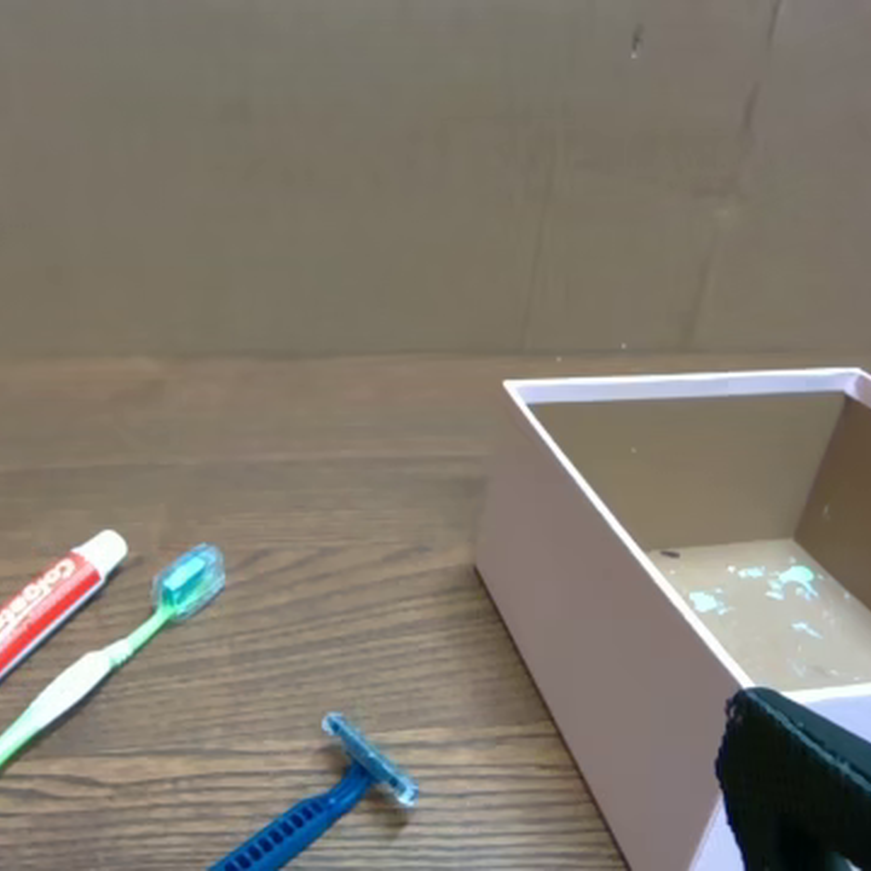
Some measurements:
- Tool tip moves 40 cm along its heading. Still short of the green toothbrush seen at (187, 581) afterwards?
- No.
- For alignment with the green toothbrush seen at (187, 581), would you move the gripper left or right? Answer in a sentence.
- That's left.
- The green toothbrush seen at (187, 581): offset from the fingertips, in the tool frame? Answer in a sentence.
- It's 7.0 cm to the left, 14.0 cm down and 21.6 cm forward.
